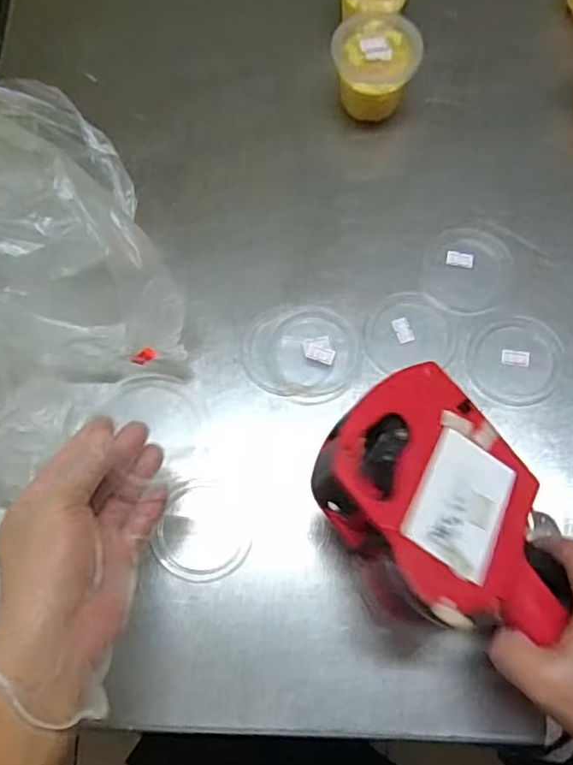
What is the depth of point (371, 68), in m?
0.513
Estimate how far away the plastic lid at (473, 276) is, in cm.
50.3
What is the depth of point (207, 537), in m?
0.449
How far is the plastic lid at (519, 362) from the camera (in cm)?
47.8
